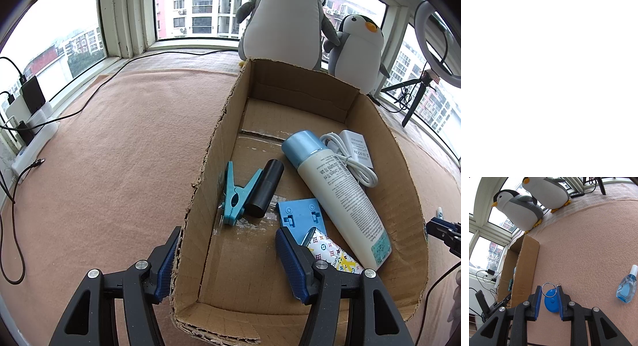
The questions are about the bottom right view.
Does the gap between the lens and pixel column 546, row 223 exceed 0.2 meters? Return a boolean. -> true
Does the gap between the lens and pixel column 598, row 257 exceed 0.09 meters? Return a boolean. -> true
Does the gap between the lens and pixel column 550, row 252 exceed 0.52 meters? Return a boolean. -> false
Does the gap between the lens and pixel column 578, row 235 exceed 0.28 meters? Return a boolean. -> false
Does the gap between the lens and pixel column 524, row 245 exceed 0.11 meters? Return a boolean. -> true
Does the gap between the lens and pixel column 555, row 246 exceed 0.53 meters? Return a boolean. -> false
